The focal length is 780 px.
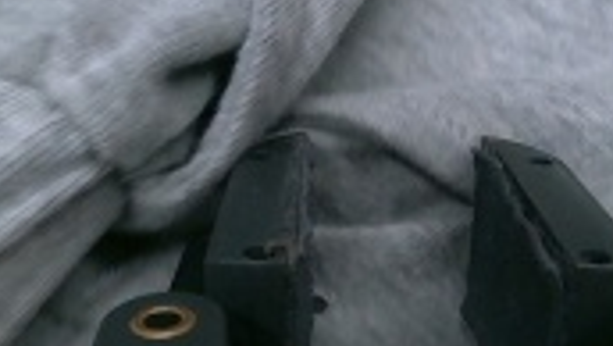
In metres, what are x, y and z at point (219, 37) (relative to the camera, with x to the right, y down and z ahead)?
(-0.010, -0.015, 0.088)

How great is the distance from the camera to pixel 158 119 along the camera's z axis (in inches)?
3.45

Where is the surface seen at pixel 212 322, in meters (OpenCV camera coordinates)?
(-0.008, 0.013, 0.065)

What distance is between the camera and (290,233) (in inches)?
2.88

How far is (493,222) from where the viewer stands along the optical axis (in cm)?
8.6

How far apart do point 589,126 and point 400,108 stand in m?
0.03

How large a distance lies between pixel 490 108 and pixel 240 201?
0.04 metres

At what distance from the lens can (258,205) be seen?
0.08 meters

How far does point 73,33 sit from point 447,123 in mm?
47

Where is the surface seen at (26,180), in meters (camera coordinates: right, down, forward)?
(-0.029, 0.001, 0.083)

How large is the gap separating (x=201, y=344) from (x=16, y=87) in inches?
1.59

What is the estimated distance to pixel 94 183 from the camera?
0.09 metres

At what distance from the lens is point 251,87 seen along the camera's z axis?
0.290ft

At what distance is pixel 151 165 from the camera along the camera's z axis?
0.297ft

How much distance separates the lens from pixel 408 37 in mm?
112

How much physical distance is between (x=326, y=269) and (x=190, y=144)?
0.074ft

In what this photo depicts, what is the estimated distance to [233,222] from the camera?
76mm
